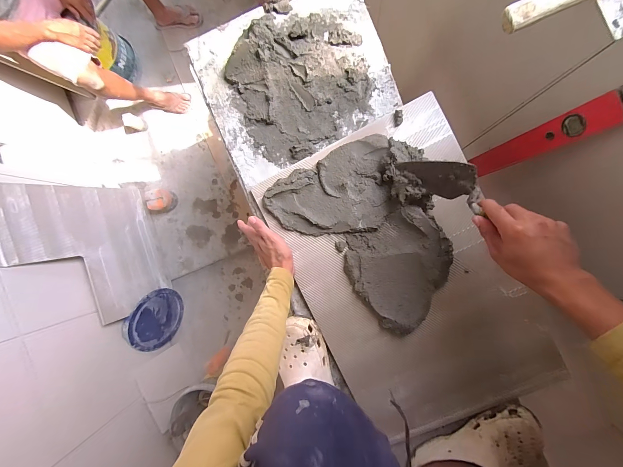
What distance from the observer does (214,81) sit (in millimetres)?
584

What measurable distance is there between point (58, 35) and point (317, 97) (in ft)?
4.000

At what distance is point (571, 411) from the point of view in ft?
2.345

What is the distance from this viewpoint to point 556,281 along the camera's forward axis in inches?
13.18

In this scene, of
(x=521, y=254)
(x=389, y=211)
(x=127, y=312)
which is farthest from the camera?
(x=127, y=312)

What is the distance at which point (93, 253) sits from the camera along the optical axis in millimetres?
1160

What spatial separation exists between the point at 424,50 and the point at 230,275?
3.966 ft

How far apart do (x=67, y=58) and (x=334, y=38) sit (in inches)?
47.10

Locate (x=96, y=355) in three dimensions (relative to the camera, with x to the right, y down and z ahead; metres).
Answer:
(-0.844, 0.480, 1.090)

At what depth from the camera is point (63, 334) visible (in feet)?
3.218

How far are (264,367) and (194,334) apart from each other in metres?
1.198

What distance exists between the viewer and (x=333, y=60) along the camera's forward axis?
555 millimetres

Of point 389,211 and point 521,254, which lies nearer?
point 521,254

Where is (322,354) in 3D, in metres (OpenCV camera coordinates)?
(0.022, 0.238, 0.547)

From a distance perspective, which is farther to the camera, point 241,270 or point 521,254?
point 241,270

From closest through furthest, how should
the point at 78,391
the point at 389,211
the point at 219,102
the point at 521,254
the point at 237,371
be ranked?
1. the point at 521,254
2. the point at 237,371
3. the point at 389,211
4. the point at 219,102
5. the point at 78,391

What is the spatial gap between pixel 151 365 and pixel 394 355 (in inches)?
46.85

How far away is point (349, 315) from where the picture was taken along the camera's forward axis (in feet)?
1.830

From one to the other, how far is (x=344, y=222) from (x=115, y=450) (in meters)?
1.083

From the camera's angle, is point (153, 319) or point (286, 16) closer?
point (286, 16)

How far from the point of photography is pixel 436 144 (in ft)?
1.705

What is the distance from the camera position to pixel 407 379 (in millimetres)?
548

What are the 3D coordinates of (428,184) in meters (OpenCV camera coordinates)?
(0.196, -0.083, 0.465)
